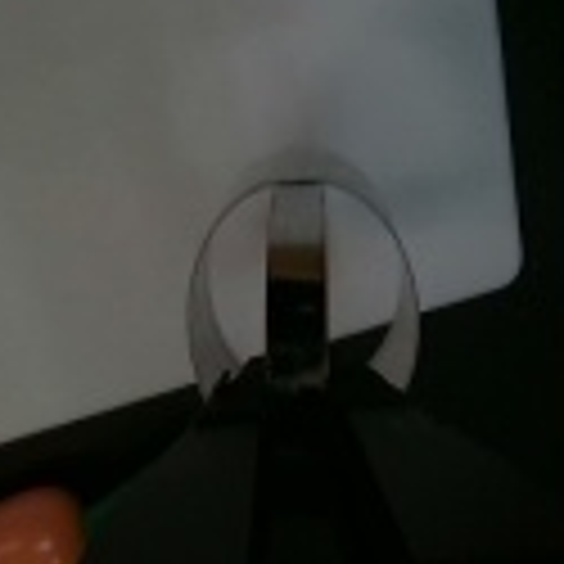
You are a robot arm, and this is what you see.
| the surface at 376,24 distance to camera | 22 centimeters |
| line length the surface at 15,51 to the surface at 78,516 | 13 centimeters |
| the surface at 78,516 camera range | 27 centimeters |
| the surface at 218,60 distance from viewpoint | 22 centimeters |
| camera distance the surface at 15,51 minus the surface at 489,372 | -4 centimeters |
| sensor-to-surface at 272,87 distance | 23 centimeters |
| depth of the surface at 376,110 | 23 centimeters |
